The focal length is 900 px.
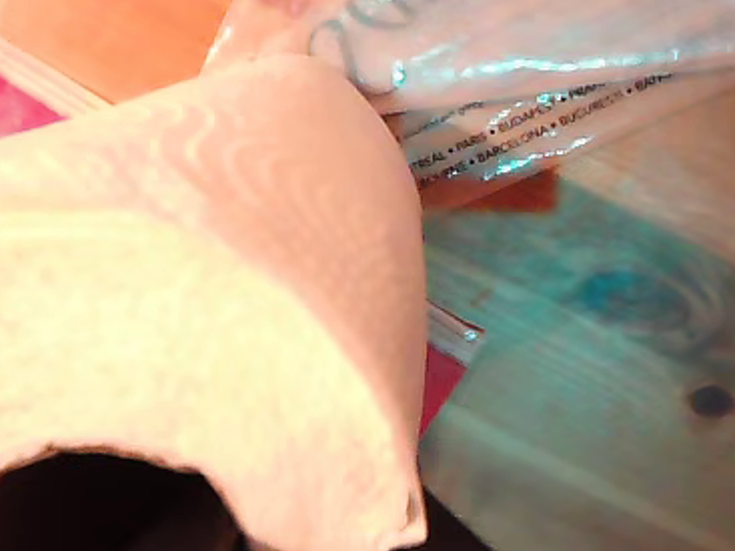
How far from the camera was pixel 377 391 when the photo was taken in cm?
9.8

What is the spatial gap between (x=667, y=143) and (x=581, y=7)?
5.1 cm

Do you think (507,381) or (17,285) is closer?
(17,285)

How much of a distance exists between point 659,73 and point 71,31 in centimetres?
19.4

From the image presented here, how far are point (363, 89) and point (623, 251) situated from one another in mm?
101

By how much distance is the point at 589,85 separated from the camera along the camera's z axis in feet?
0.975

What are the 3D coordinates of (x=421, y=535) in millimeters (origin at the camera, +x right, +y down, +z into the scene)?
(6, 28, 99)

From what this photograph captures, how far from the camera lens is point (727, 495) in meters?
0.315

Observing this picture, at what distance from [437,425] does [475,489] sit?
26 mm

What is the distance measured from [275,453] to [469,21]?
0.742 feet

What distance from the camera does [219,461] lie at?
98mm

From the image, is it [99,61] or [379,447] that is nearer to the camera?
[379,447]

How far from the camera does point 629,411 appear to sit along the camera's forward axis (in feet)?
1.028

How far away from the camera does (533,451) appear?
1.042 ft

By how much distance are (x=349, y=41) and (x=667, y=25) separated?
9.9 centimetres

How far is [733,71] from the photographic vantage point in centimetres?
29.4

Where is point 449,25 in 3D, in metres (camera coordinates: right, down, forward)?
(0.026, -0.081, 0.296)

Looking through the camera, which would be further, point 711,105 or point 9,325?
point 711,105

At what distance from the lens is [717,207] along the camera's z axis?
0.301 m

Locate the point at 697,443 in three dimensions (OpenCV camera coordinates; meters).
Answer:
(0.110, 0.056, 0.313)

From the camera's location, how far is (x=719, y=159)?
0.299 metres
